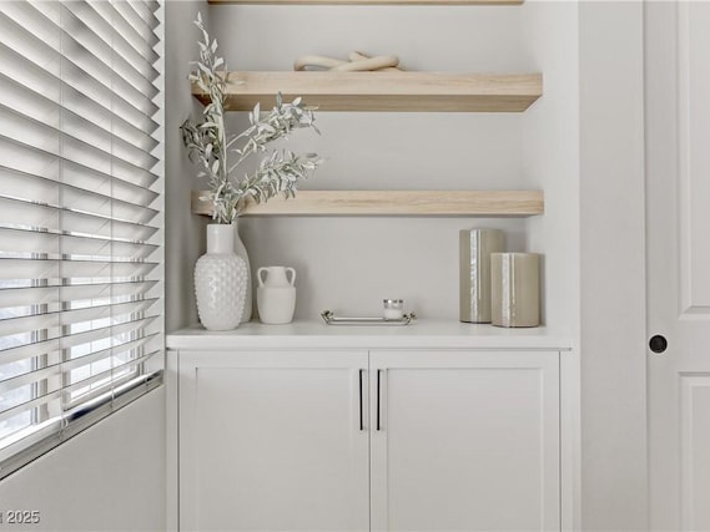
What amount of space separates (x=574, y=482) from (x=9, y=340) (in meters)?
1.38

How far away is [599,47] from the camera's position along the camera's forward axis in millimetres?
1638

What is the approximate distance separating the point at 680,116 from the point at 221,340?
1367 mm

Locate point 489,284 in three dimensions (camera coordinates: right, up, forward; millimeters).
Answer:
(437, -61, 2052)

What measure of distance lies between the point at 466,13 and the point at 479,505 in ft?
5.38

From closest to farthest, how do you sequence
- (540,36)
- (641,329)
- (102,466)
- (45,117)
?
1. (45,117)
2. (102,466)
3. (641,329)
4. (540,36)

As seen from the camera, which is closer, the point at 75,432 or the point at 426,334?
the point at 75,432

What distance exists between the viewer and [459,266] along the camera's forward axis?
2.14 m

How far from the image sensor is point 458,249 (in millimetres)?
2225

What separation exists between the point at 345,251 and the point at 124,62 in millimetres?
990

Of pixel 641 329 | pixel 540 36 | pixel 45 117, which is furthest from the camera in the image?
pixel 540 36

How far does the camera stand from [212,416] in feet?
5.75

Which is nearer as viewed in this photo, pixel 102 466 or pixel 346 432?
pixel 102 466

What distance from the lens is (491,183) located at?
2237 mm

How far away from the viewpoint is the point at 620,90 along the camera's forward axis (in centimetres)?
164

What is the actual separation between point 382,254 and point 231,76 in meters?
0.77

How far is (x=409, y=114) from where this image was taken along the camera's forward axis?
7.32 feet

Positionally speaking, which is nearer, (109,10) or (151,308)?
(109,10)

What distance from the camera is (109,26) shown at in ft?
4.55

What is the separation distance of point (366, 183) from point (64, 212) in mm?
1210

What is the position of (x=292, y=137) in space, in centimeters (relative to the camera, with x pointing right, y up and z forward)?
(-22, 45, 223)

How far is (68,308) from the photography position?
1.21 metres

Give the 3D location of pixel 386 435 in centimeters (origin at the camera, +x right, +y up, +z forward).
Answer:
(9, -47, 174)
